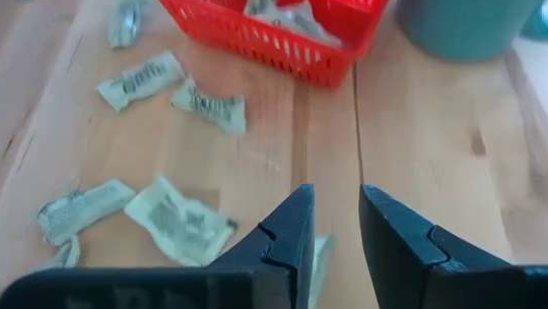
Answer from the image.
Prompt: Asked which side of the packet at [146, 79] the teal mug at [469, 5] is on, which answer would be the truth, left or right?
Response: right

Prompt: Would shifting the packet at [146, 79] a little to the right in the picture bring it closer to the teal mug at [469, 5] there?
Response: yes

